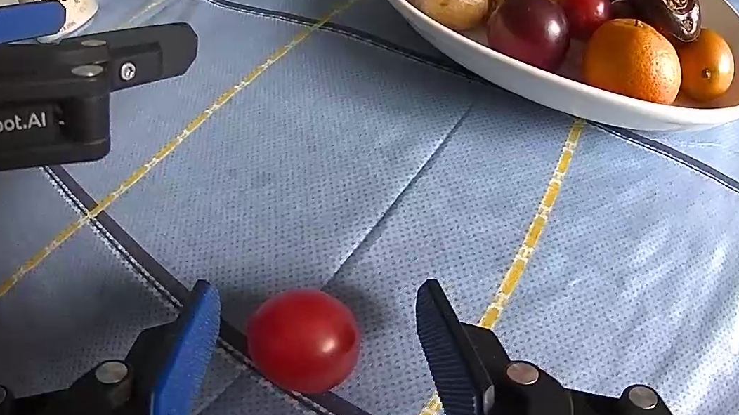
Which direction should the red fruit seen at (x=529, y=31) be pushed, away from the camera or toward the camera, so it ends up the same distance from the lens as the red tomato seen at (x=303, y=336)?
toward the camera
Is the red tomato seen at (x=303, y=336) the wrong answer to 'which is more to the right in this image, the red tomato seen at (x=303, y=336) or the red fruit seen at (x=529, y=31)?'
yes
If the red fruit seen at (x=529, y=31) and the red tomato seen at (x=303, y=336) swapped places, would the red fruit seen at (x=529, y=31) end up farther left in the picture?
yes
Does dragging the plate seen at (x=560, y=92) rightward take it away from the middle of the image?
yes
